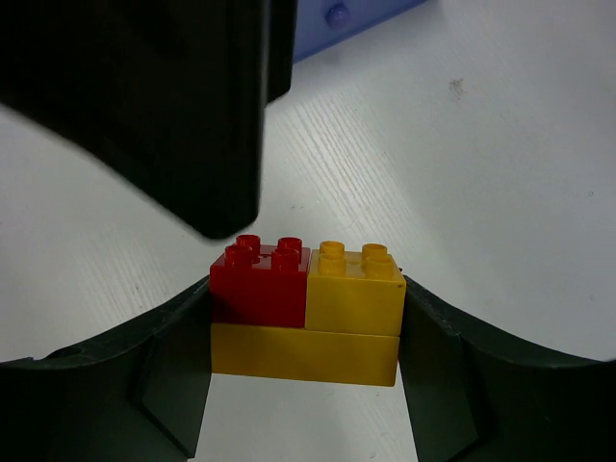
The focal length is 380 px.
I need the actual distance from the spot at pixel (x=148, y=68) to the spot at pixel (x=157, y=279), not the on-screen one. 272 millimeters
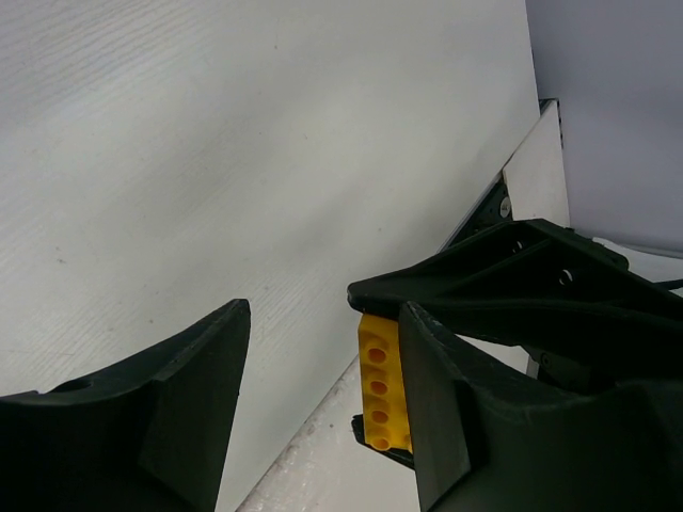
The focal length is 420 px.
I need the actual distance from the spot at pixel (x=207, y=326) to the spot at pixel (x=666, y=98), not the on-screen one. 693 millimeters
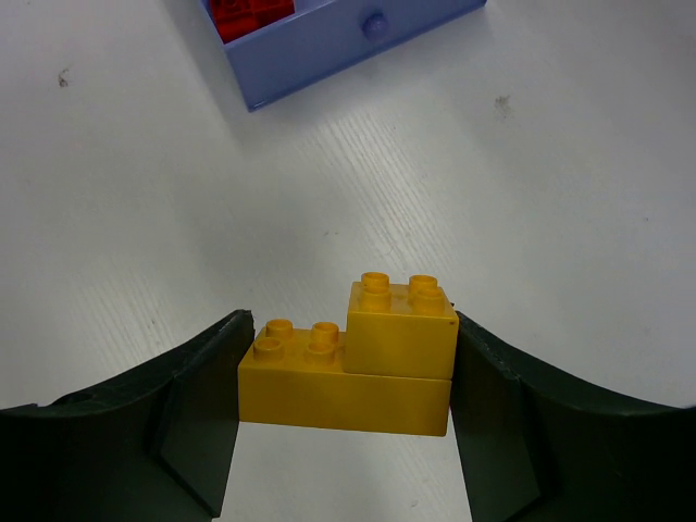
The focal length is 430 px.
I need the actual distance from the spot at pixel (x=449, y=344) to the spot at pixel (x=691, y=378), not the on-screen one. 285 millimeters
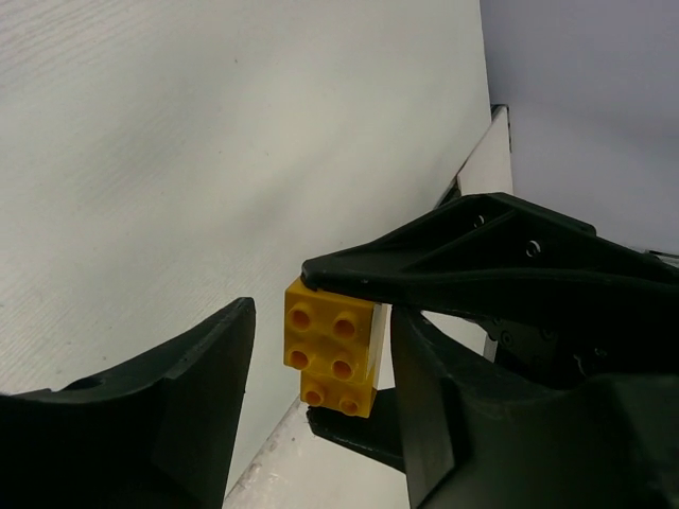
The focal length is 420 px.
I need the actual distance from the spot at pixel (x=119, y=401) to the spot at pixel (x=532, y=316), not the on-screen one. 108 millimeters
